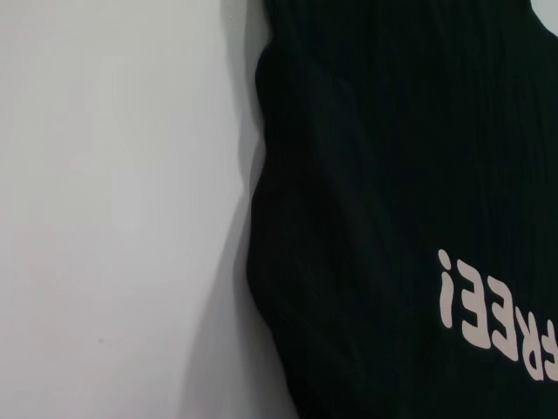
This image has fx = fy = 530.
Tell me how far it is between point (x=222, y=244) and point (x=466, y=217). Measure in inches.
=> Approx. 8.7 inches.
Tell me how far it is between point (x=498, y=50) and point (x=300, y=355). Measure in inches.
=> Approx. 17.2 inches.
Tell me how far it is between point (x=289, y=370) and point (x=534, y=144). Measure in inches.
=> Approx. 16.4 inches.
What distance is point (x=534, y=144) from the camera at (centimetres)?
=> Approx. 52.2 centimetres.
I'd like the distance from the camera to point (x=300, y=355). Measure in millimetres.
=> Approx. 210 millimetres.
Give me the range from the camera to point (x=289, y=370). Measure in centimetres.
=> Approx. 21.2 centimetres.
